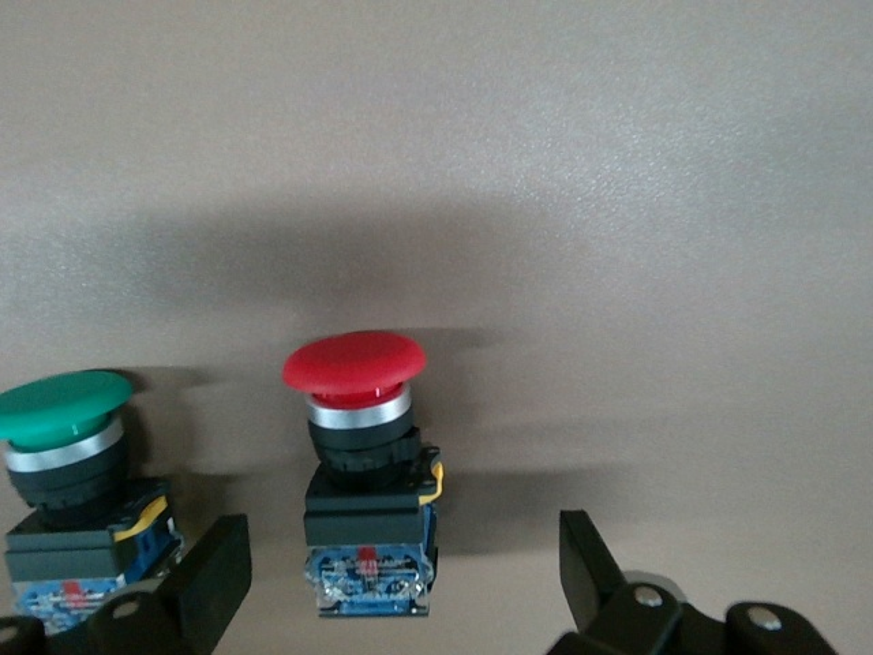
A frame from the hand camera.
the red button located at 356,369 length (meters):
0.039
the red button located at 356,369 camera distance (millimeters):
144
